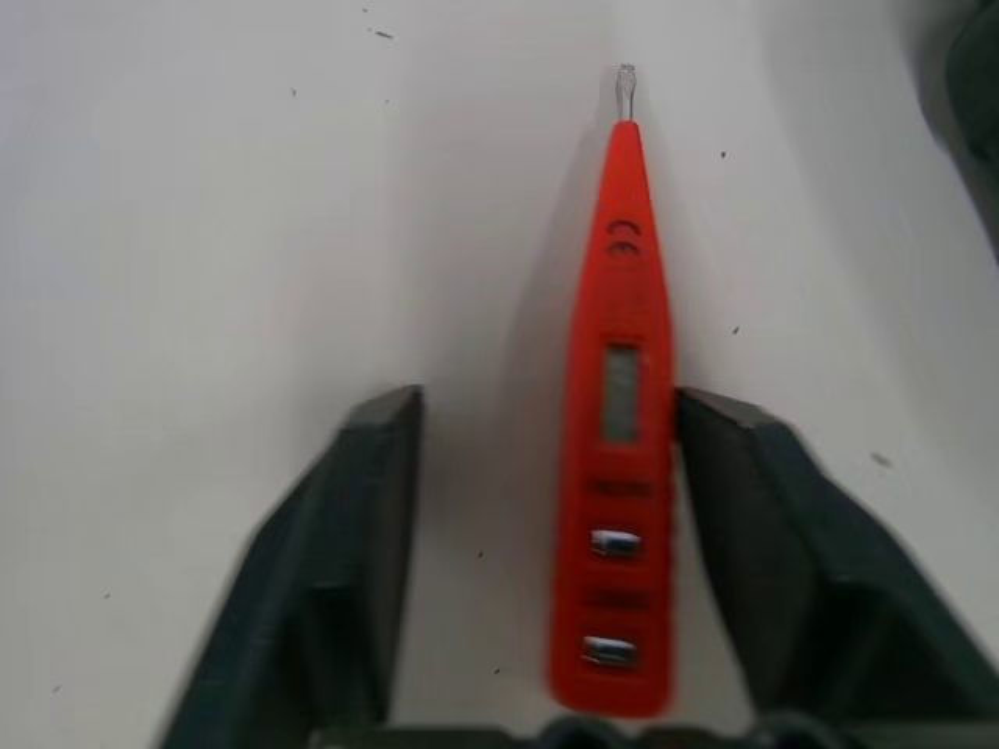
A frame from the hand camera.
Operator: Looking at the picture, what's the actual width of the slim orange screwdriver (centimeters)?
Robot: 1.6
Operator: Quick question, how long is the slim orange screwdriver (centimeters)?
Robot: 9.3
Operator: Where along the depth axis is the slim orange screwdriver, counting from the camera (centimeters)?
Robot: 9.1
